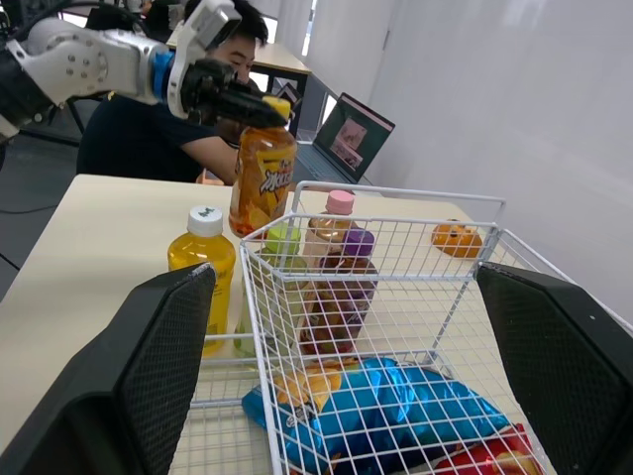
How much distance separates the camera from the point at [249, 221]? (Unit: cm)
41.0 centimeters or so.
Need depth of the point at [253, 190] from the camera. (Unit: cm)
The camera is 39.4 centimeters from the point at [253, 190].
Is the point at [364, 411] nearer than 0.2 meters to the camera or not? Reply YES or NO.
NO
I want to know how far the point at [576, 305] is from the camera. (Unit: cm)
It's 7.0 centimeters away.
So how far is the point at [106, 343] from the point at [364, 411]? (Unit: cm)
Around 23.6 centimeters, point to point.
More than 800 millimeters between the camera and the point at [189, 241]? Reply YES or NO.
NO
